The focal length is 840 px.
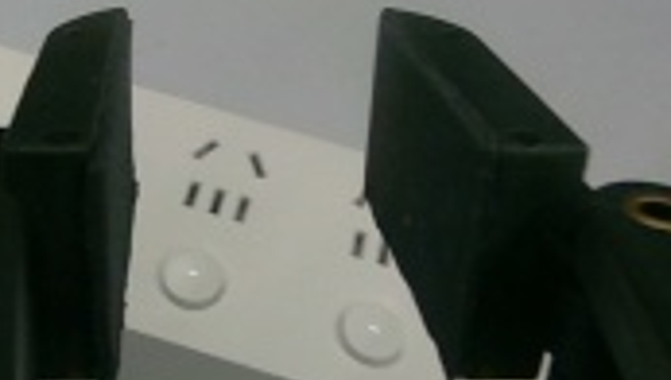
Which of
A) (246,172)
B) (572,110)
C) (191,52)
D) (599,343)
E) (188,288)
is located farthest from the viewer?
(572,110)

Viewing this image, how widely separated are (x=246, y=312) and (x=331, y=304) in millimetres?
20

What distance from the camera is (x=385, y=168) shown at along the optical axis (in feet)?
0.349

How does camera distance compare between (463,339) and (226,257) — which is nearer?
(463,339)

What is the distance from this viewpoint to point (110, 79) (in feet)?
0.296

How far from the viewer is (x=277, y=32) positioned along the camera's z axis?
0.943 ft

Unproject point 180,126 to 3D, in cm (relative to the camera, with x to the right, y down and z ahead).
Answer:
(-4.1, -1.7, 21.9)

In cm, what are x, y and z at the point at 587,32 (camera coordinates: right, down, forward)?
(8.9, -5.8, 32.1)

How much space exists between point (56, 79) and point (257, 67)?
190mm

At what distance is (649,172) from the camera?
0.289 m

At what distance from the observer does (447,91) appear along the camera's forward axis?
9.0cm

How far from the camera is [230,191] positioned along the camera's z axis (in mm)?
211

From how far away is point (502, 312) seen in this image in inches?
3.45

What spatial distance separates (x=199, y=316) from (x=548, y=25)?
0.620 ft

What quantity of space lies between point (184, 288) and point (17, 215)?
12.1 centimetres

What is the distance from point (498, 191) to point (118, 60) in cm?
4.6

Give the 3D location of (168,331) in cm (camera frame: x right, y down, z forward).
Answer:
(-3.8, 3.2, 18.8)

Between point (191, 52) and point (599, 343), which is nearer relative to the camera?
point (599, 343)

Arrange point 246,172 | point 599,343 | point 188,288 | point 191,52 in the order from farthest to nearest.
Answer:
point 191,52, point 246,172, point 188,288, point 599,343

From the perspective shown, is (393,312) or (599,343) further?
(393,312)

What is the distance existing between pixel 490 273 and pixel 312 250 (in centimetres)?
12.4

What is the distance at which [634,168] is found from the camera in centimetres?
28.8

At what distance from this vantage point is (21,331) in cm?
6.3
